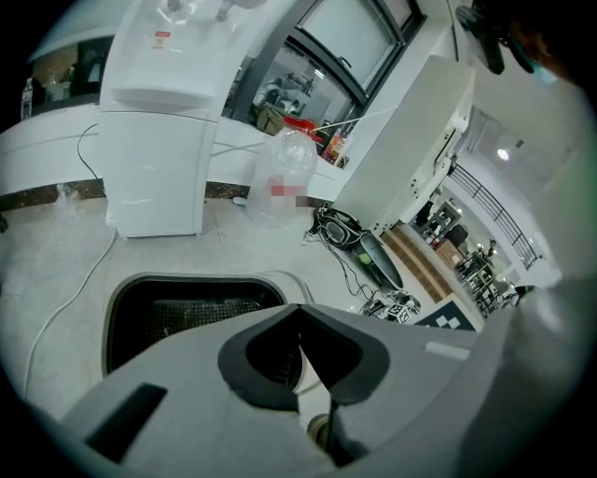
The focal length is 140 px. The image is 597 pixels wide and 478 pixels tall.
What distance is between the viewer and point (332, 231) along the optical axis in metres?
0.891

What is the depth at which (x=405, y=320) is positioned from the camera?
1.422 feet

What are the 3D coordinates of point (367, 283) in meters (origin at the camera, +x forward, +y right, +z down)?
(0.758, 0.404, 0.282)

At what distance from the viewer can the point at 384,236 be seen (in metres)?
1.539

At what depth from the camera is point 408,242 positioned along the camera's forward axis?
1.559 m

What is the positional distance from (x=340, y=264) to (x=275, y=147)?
0.665 meters

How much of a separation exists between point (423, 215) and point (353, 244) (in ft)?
10.347

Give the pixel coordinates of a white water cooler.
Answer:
[153, 122]

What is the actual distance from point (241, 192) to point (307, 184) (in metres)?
0.383

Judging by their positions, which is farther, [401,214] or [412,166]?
[401,214]

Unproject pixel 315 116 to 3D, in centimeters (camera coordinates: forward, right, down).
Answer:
(110.5, 16.6, -114.0)

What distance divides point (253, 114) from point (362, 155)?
88.9 cm

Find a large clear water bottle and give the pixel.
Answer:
[284,177]

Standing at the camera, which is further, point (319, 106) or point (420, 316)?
point (319, 106)

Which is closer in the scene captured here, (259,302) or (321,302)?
(259,302)

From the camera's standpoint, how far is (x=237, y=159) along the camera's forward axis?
0.608 m

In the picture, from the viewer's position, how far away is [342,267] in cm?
76.5

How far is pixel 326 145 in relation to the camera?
1.064 meters

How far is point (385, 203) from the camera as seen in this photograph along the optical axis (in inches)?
37.71
